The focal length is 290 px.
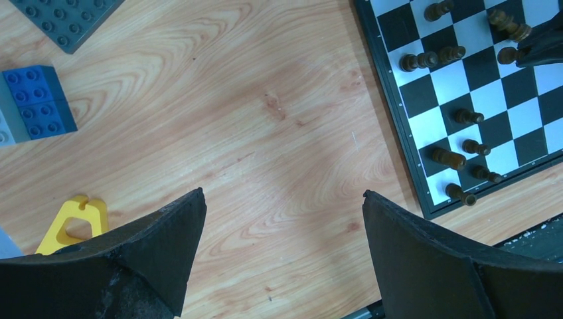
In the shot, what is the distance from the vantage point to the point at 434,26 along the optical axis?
0.281 metres

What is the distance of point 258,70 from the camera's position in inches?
11.60

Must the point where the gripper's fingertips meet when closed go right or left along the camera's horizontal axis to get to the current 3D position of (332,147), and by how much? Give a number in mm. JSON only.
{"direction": "right", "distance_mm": 52}

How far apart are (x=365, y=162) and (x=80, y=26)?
0.314 metres

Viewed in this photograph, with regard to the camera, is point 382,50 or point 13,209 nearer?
point 382,50

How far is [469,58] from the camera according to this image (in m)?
0.291

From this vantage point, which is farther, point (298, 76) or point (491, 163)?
point (491, 163)

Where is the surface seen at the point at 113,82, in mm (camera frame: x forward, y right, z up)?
(284, -172, 79)

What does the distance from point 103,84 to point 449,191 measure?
1.258 ft

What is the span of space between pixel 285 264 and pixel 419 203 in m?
0.173

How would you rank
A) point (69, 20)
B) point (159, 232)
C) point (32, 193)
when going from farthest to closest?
point (32, 193) → point (69, 20) → point (159, 232)

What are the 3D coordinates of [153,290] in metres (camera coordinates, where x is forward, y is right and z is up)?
(0.090, -0.042, -0.040)

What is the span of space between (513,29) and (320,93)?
0.198 metres

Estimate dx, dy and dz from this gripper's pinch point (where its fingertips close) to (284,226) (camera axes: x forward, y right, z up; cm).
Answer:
(18.9, -0.1, -5.9)

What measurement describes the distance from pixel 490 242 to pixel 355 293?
0.620 ft

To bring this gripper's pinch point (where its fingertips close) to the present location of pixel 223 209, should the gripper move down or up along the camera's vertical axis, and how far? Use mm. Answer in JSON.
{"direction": "down", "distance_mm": 36}

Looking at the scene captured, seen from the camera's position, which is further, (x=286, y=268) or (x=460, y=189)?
(x=286, y=268)

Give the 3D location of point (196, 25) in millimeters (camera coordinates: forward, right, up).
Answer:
(279, -88, 134)

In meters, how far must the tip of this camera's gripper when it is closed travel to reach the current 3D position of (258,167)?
0.172

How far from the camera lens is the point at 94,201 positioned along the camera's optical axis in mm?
306

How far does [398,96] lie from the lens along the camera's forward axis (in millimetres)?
294

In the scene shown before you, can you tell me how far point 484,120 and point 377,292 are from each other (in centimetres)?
24.5

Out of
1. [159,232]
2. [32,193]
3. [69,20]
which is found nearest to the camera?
[159,232]

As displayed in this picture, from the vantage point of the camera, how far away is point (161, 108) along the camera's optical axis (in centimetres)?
29.4

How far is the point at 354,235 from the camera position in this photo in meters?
0.350

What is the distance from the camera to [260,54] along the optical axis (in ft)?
0.955

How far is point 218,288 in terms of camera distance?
0.350m
